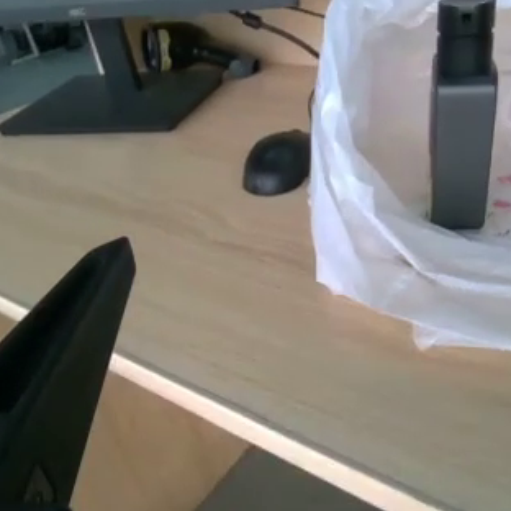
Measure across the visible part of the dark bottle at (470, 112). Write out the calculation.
Actual size ≈ 3.7 cm
Edge pixels: (431, 109), (495, 114)
Size in pixels = √((495 − 431)² + (114 − 109)²) = 64 px
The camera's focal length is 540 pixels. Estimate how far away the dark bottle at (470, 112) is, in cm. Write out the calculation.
Depth = focal length × actual size / size in pixels = 540 × 3.7 / 64 = 31.2 cm
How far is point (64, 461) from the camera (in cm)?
8.4
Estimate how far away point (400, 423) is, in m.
0.238
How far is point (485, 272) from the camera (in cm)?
29.0
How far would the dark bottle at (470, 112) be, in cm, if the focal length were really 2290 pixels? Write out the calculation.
Depth = focal length × actual size / size in pixels = 2290 × 3.7 / 64 = 132.4 cm
